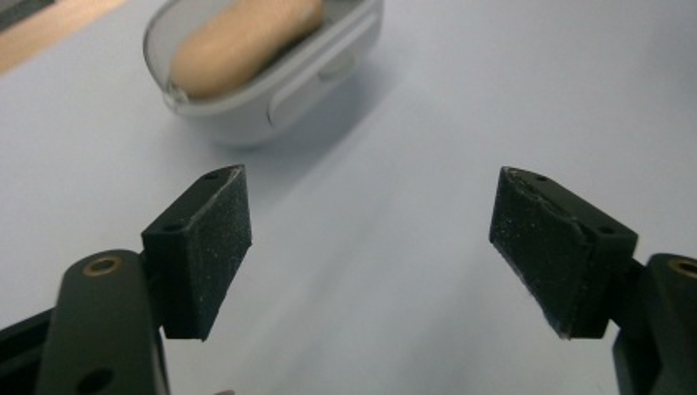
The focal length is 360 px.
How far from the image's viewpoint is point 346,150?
215mm

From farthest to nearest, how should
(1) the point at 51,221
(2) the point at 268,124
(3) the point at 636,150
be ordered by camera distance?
(3) the point at 636,150
(1) the point at 51,221
(2) the point at 268,124

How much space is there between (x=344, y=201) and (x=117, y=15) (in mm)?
213

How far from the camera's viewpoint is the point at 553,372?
17.2cm

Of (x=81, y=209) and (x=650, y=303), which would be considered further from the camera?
(x=81, y=209)

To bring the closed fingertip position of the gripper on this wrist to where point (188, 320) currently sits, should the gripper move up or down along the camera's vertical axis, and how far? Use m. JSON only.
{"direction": "down", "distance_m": 0.031}

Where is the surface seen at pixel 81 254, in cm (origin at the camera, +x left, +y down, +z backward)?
(14.1, 3.0, -18.6)

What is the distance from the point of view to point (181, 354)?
0.169 metres

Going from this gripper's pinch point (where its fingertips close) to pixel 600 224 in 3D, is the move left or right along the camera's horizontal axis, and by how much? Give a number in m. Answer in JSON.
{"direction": "right", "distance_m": 0.049}

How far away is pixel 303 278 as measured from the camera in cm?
18.5

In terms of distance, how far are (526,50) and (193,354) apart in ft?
0.912

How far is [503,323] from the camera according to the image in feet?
0.589

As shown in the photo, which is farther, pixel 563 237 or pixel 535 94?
pixel 535 94

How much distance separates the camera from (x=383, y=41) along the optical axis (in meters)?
0.249

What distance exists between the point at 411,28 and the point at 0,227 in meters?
0.276

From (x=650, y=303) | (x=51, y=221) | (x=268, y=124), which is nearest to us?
(x=650, y=303)

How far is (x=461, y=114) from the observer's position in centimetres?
22.7

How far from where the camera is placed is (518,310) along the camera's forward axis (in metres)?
0.182

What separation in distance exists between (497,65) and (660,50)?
0.393 feet

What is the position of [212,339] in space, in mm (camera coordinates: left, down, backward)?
(66, 69, -172)

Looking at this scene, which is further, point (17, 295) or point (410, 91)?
point (410, 91)

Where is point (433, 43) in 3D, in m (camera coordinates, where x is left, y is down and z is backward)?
(-0.059, -0.108, -0.249)

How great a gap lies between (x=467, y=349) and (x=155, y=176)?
0.632ft

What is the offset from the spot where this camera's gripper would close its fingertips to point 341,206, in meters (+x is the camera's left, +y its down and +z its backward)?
(0.009, 0.010, -0.093)

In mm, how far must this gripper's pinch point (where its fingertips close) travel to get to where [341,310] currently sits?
95

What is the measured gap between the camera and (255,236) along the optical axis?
193 mm

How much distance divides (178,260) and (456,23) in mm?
256
